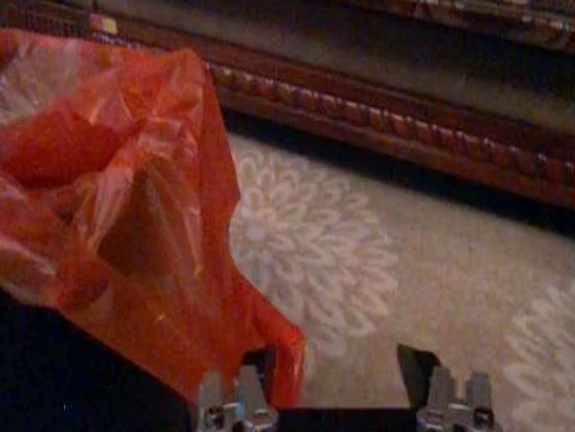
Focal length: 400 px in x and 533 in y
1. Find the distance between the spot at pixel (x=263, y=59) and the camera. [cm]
70.0
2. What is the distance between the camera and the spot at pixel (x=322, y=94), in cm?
67.9
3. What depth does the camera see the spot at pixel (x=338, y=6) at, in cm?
62.3
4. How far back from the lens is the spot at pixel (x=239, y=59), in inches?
28.1
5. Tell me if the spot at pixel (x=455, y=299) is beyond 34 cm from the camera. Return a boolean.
true
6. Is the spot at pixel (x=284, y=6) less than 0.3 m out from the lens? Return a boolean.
false
